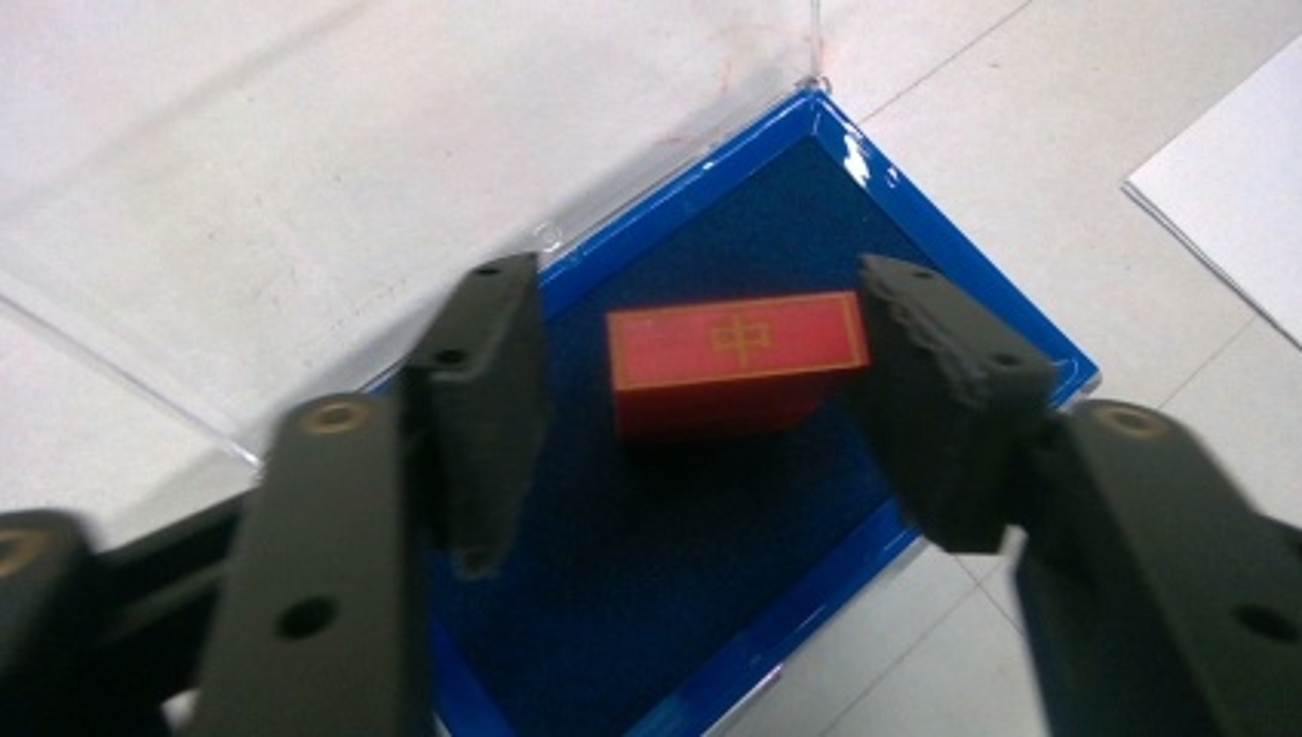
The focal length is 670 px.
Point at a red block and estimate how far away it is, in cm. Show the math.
Position in the image: (726, 366)
Edges: (612, 379), (866, 356)
Size in pixels = √((866 − 612)² + (379 − 356)²) = 255 px
Actual size ≈ 3.1 cm
Distance from the camera = focal length × actual size / size in pixels = 670 × 3.1 / 255 = 8.1 cm
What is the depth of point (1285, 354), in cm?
14.6
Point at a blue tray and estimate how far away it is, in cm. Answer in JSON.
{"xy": [698, 551], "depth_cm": 11.8}
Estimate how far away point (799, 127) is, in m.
0.14
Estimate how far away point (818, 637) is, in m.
0.13
